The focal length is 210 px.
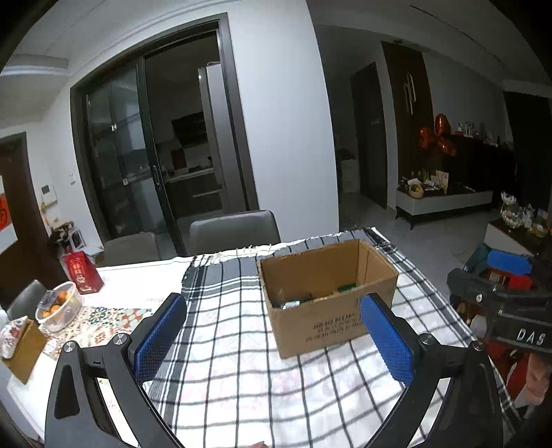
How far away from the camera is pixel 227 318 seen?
0.487 m

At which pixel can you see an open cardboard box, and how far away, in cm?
[328, 300], 30.2 cm

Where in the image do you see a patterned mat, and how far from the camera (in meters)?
(104, 321), 0.483 meters

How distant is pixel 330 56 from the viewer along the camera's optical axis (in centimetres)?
235.4

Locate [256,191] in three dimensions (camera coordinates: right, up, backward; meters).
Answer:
(-0.118, 0.303, -1.476)

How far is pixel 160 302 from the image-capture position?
0.566 metres

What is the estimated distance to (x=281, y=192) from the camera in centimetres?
149.1

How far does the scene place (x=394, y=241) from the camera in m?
1.928

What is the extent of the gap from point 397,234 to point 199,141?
3.290 meters

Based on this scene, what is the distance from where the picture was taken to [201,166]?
11.217 ft

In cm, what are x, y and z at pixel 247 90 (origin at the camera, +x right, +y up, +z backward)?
(-16.7, 94.7, -116.2)

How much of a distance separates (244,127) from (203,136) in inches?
92.03

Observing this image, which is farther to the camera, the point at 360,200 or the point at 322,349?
the point at 360,200

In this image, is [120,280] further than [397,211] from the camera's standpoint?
No

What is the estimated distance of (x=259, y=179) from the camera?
144.2 centimetres

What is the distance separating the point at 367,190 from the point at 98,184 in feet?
11.944

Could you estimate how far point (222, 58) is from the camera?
105.1cm

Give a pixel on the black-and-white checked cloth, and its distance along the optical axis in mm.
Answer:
[221, 362], 369 mm

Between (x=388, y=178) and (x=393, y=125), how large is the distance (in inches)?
28.77

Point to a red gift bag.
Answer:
(83, 272)

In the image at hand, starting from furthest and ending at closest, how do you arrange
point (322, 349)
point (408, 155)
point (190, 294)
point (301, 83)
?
1. point (408, 155)
2. point (301, 83)
3. point (190, 294)
4. point (322, 349)
